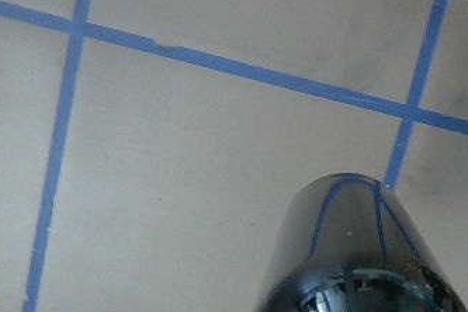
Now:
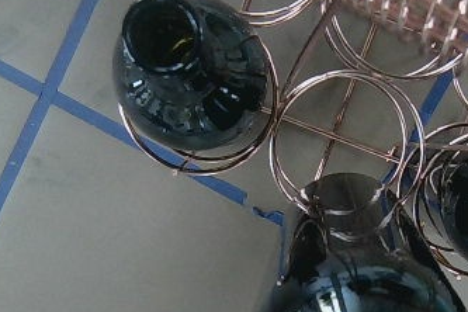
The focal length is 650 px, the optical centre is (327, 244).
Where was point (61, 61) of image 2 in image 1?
[417, 79]
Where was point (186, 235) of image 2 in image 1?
out of view
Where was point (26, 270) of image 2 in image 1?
hidden
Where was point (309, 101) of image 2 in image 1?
out of view
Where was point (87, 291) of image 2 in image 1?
out of view
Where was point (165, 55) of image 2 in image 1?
moved
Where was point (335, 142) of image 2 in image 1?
out of view
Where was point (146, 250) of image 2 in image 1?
out of view
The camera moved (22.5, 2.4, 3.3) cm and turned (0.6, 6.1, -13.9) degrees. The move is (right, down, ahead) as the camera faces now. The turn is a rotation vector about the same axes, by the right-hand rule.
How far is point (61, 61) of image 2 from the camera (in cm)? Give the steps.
Match in image 1: (417, 79)
Lens distortion: small
Corrected for the turn = (417, 79) rotated by (-0.6, -6.1, 13.9) degrees = (383, 106)
Disparity in x = 383 - 61 = 322 px
Pixels from centre = 383 - 327 = 56 px
Depth = (focal length × move right - pixels from centre × move ahead) / disparity = (650 × 22.5 - 56 × 3.3) / 322 = (14625 - 184.8) / 322 = 14440.2 / 322 = 44.8 cm
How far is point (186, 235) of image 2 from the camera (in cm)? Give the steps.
Match in image 1: out of view, so can't triangulate
Depth by eye ≈ 47.9 cm
